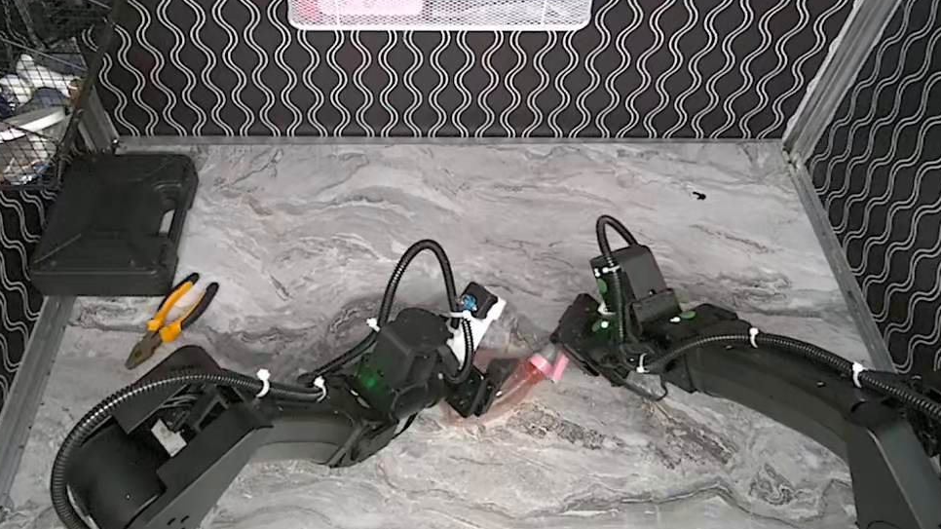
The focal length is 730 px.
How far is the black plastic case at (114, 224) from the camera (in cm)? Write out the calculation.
Actual size ~ 19.4 cm
Edges: (44, 224), (183, 224)
Apparent size = 183 - 44 = 139 px
Depth = focal length * actual size / apparent size = 730 * 19.4 / 139 = 101.9 cm
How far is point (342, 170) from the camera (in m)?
1.200
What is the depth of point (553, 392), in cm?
94.9
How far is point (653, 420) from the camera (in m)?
0.928
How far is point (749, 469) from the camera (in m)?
0.887
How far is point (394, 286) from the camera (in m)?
0.702
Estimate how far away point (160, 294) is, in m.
1.022
